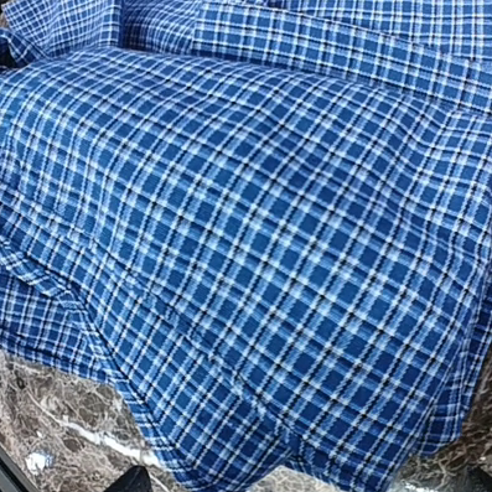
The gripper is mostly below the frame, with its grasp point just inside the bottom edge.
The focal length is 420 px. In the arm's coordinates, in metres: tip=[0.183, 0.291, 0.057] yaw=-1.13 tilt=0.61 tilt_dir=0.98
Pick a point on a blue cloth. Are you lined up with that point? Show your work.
Blue cloth: at (237, 201)
Where the gripper would land if it went straight down: (308, 486)
Offset right in the picture ≈ -0.010 m
Offset up in the picture ≈ 0.068 m
Picture right, in the arm's axes = (cos(yaw), sin(yaw)) = (cos(-1.13), sin(-1.13)) = (0.427, -0.904)
Picture up, in the arm's axes = (-sin(yaw), cos(yaw)) = (0.904, 0.427)
Move = offset right × picture right + offset up × picture up = -0.010 × (0.427, -0.904) + 0.068 × (0.904, 0.427) = (0.057, 0.038) m
Target = tip + move = (0.183, 0.291) + (0.057, 0.038) = (0.240, 0.329) m
Length of the move = √(0.057² + 0.038²) = 0.069 m
Lined up (within 0.02 m)? 0.069 ≥ 0.02, so no
